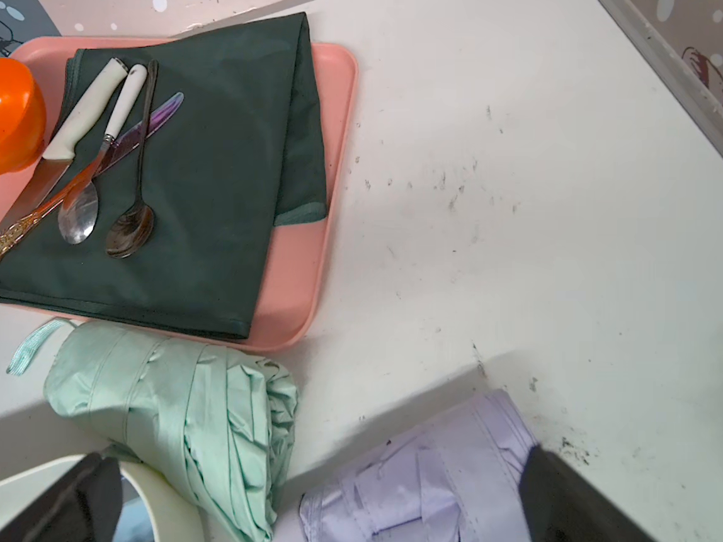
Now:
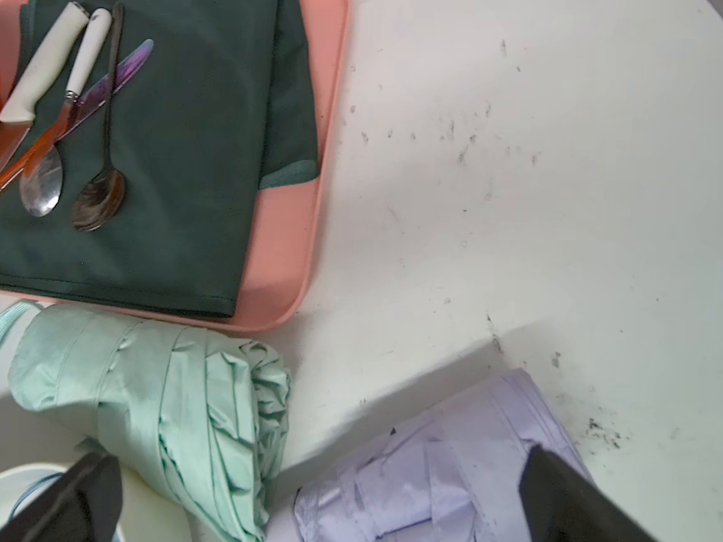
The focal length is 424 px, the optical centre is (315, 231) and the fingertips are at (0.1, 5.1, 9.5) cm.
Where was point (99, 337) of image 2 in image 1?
[131, 350]
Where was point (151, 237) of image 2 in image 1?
[176, 265]
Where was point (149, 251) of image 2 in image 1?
[173, 277]
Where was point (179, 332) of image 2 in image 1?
[202, 347]
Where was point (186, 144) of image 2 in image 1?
[210, 184]
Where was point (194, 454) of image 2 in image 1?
[215, 454]
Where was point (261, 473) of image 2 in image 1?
[271, 476]
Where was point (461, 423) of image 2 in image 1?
[448, 433]
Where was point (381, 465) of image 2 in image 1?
[378, 469]
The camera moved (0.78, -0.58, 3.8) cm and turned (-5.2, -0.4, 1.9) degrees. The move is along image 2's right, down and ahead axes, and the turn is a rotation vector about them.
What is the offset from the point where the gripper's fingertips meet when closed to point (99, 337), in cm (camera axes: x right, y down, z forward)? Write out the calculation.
Same point in image 1: (131, 350)
Lens distortion: small
With the camera's turn undone = (131, 350) rotated by (5.2, 0.4, -1.9) degrees = (142, 315)
Shift in x = 142 − 99 = 43 px
Pixels from centre = 142 − 315 = -173 px
Depth = (focal length × move right − pixels from centre × move ahead) / shift = (424 × 0.78 − (-173) × 3.8) / 43 = (330.72 − (-657.4)) / 43 = 988.12 / 43 = 23.0 cm
Right of the camera ≈ -11.8 cm
Down from the camera ≈ 5.4 cm
From the fingertips = (right, down, depth) − fingertips = (-11.8, 5.4, 23.0) − (0.1, 5.1, 9.5) = (-11.9, 0.3, 13.5) cm
If I closed now, would that point be between the fingertips? no
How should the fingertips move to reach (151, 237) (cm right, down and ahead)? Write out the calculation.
Same point in image 1: (176, 265)
Lens distortion: small
With the camera's turn undone = (176, 265) rotated by (5.2, 0.4, -1.9) degrees = (180, 231)
Shift in x = 180 − 151 = 29 px
Pixels from centre = 180 − 315 = -135 px
Depth = (focal length × move right − pixels from centre × move ahead) / shift = (424 × 0.78 − (-135) × 3.8) / 29 = (330.72 − (-513)) / 29 = 843.72 / 29 = 29.1 cm
Right of the camera = (x − centre x) × depth / focal length = (151 − 315) × 29.1 / 424 = -11.3 cm
Down from the camera = (y − centre y) × depth / focal length = (237 − 231) × 29.1 / 424 = 0.4 cm
From the fingertips = (right, down, depth) − fingertips = (-11.3, 0.4, 29.1) − (0.1, 5.1, 9.5) = (-11.4, -4.7, 19.6) cm
If I closed now, would that point be between the fingertips? no
